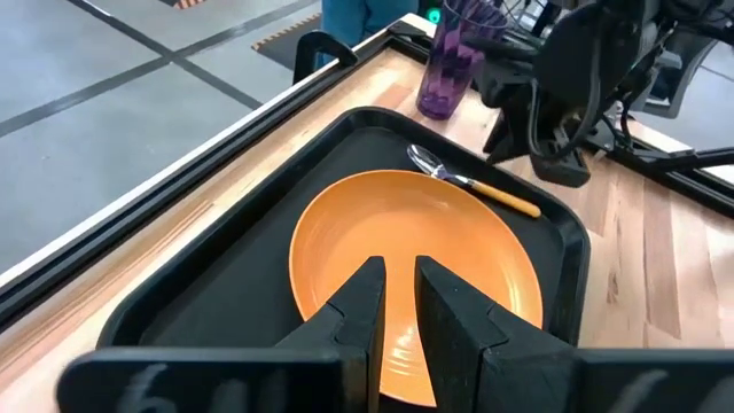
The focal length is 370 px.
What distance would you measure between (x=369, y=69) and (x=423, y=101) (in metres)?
0.12

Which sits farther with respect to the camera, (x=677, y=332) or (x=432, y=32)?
(x=432, y=32)

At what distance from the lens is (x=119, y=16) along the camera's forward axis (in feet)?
6.73

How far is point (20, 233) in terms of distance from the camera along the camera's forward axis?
46.15 inches

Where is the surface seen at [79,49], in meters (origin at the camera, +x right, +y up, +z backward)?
(-1.421, 0.784, -1.801)

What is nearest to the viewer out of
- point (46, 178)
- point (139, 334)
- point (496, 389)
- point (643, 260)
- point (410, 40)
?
point (496, 389)

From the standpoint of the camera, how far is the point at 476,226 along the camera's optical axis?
42.1cm

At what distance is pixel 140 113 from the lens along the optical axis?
5.323 ft

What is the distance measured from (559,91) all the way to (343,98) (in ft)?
1.12

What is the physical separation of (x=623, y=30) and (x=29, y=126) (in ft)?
6.34

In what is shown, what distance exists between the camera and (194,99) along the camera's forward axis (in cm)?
175.7

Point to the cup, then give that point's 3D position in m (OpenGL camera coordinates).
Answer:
(455, 60), at (0.119, 0.207, -0.511)

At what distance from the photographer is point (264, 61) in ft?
6.85

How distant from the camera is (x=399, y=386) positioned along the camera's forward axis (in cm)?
30.2

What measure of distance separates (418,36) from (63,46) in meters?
1.97

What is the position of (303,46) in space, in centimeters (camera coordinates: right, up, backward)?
(-10.6, 26.3, -59.6)

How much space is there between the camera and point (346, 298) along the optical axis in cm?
7.6

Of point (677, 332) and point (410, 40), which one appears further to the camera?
point (410, 40)
